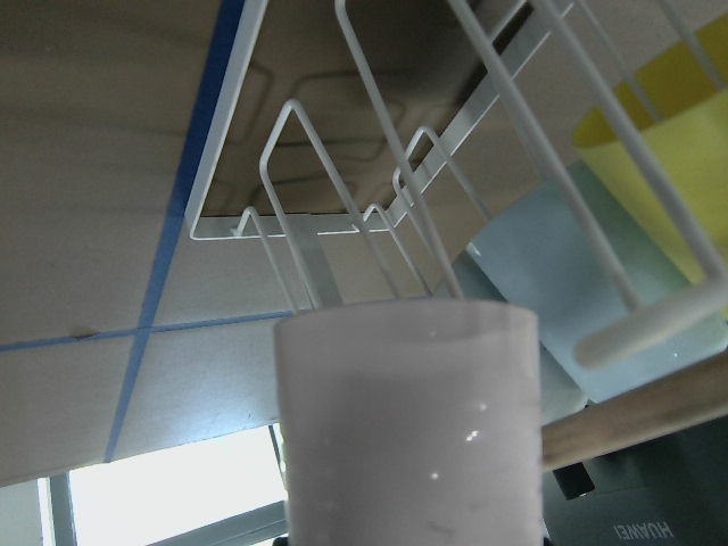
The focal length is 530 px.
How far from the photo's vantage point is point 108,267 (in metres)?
0.300

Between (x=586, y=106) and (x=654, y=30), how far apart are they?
0.053m

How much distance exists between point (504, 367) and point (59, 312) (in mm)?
306

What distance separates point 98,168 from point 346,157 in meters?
0.119

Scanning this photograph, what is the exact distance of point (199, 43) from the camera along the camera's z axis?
0.634ft

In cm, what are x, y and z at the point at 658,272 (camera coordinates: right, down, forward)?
(9.8, 0.0, 17.6)

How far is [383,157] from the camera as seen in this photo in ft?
0.958

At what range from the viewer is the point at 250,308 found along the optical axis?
41.1cm

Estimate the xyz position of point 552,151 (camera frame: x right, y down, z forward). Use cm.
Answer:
(4.1, -2.6, 11.5)

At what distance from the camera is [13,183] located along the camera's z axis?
222 mm

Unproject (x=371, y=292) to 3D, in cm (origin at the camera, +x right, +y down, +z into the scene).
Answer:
(0.5, 1.9, 46.5)

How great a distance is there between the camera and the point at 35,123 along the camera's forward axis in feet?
0.656

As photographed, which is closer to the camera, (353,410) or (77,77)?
(353,410)

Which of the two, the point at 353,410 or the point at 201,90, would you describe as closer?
the point at 353,410

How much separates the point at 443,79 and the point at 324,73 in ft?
0.200

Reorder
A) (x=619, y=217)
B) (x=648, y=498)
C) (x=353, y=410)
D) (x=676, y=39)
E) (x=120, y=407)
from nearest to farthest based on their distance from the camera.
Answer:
1. (x=353, y=410)
2. (x=619, y=217)
3. (x=676, y=39)
4. (x=120, y=407)
5. (x=648, y=498)

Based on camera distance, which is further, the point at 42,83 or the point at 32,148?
the point at 32,148

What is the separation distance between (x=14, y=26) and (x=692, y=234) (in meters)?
0.197

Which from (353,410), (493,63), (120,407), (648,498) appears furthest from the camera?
(648,498)

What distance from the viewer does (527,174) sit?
36.8 cm

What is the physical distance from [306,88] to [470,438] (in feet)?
0.569

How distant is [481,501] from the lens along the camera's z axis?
0.333ft

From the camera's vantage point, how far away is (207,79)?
0.208m
